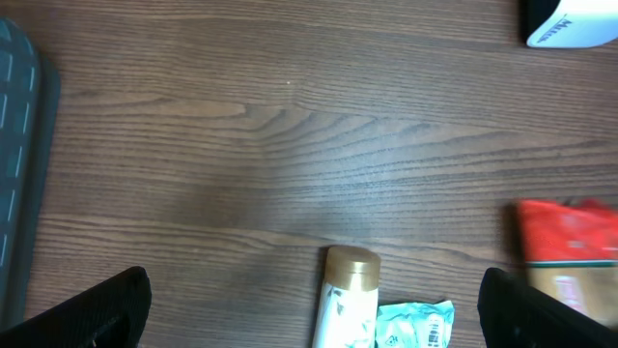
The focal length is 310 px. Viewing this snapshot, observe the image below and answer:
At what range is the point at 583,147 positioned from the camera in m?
0.32

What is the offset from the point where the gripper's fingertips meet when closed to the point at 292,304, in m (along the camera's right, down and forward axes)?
(-0.017, 0.090, 0.206)

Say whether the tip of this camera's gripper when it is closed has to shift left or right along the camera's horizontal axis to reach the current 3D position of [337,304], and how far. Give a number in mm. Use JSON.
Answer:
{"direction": "right", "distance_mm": 23}

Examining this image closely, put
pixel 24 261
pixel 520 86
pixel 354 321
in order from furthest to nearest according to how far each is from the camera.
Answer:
pixel 520 86
pixel 24 261
pixel 354 321

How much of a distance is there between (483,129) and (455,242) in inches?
4.66

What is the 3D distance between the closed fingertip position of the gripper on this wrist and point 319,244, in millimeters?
213

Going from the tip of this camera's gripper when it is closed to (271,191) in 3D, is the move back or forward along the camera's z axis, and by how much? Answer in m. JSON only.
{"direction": "forward", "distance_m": 0.212}

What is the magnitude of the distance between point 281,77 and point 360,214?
0.16 meters

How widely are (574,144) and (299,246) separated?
0.30 meters

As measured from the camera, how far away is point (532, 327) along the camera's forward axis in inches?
2.71

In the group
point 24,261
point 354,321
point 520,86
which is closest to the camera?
point 354,321

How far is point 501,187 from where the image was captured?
1.036 ft

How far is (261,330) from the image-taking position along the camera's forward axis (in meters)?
0.30

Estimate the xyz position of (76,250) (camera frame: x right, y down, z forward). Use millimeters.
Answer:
(-224, 72, 297)

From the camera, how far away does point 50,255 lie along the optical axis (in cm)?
29.6

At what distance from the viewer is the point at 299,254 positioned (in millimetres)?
304

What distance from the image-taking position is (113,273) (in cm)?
29.7

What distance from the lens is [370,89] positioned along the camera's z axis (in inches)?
12.46

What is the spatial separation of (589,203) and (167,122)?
1.426ft

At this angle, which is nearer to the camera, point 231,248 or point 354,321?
point 354,321

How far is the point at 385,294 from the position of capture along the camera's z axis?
305mm

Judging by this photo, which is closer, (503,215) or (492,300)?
(492,300)

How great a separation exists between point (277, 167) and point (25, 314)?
0.27 meters

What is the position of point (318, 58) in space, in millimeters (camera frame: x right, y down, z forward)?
(8, -118, 316)

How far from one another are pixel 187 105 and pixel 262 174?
100mm

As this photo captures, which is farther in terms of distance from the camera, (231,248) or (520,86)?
(520,86)

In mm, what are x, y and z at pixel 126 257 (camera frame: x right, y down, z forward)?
(-176, 79, 298)
